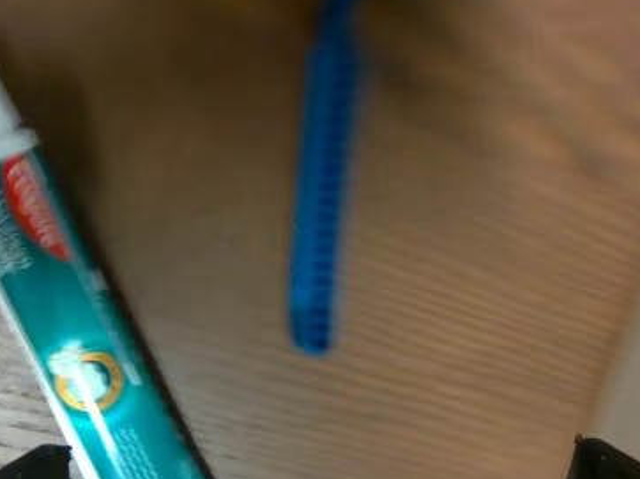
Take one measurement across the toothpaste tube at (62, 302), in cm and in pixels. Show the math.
True span ≈ 2.2 cm
Edges: (14, 328), (103, 282)
Apparent span = √((103 − 14)² + (328 − 282)²) = 100 px
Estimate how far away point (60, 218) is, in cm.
13.0
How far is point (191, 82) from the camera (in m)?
0.149
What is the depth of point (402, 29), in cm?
16.4
